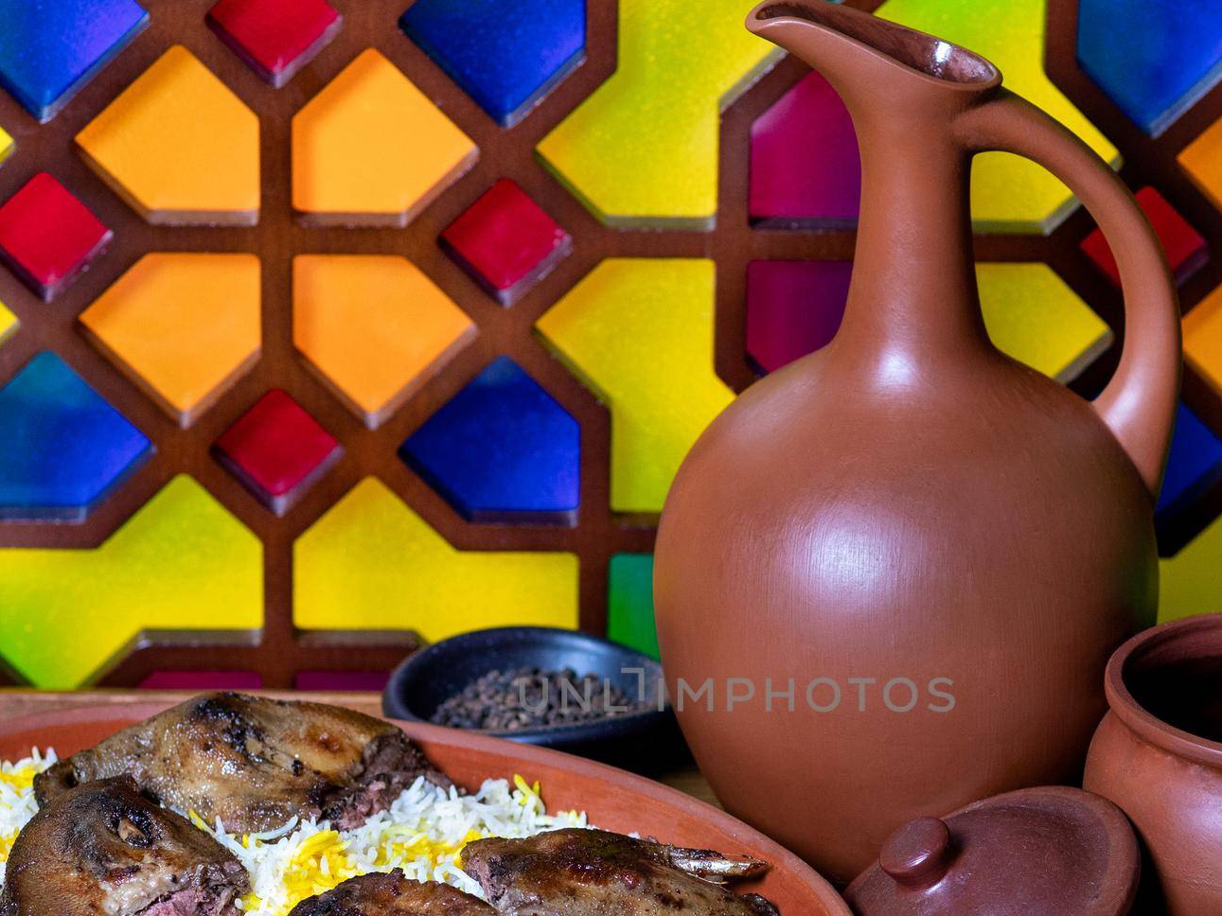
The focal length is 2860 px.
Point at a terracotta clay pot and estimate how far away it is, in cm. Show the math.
Pixel: (915, 493)
Edge pixels: (849, 875), (982, 63)
Size in pixels = √((982 − 849)² + (875 − 63)²) = 823 px
Physical size ≈ 26.6 cm
Depth = focal length × physical size ÷ size in pixels = 2860 × 26.6 ÷ 823 = 92.4 cm
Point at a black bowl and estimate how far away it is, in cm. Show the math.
Pixel: (548, 654)
Edge pixels: (405, 660), (675, 717)
Size in pixels = √((675 − 405)² + (717 − 660)²) = 276 px
Physical size ≈ 10.5 cm
Depth = focal length × physical size ÷ size in pixels = 2860 × 10.5 ÷ 276 = 108.8 cm
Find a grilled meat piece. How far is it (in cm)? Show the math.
Pixel: (256, 762)
Edge pixels: (46, 770), (437, 773)
Size in pixels = √((437 − 46)² + (773 − 770)²) = 391 px
Physical size ≈ 12.9 cm
Depth = focal length × physical size ÷ size in pixels = 2860 × 12.9 ÷ 391 = 94.4 cm
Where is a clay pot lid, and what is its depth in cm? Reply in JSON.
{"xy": [999, 886], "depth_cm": 86.9}
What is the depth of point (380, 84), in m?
1.10
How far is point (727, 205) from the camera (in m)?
1.11
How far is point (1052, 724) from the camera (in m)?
0.93
